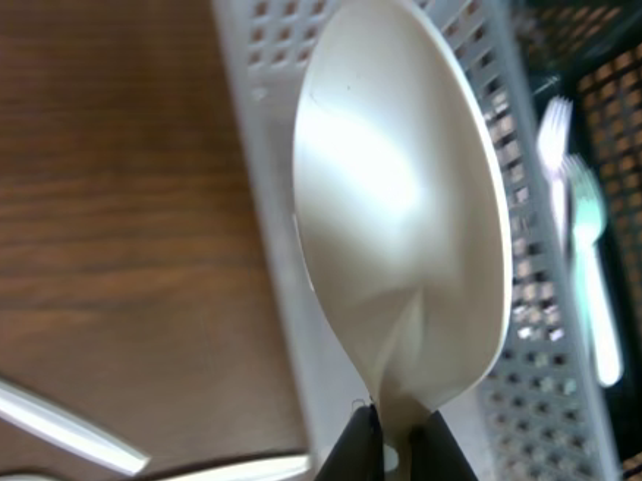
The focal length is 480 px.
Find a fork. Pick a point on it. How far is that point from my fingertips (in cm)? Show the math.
Where the fingertips would meet: at (386, 433), depth ≈ 9.5 cm
Fork: at (588, 226), depth ≈ 31.6 cm
Forward = object depth − fingertip depth = 31.6 − 9.5 = 22.1 cm
Right of the fingertips ≈ 13.2 cm
Down from the fingertips ≈ -5.9 cm
Total distance = √(forward² + right² + down²) = √(22.1² + 13.2² + (-5.9)²) = 26.4 cm
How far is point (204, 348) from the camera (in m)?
0.242
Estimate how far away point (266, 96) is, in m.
0.266
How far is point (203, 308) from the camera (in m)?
0.244
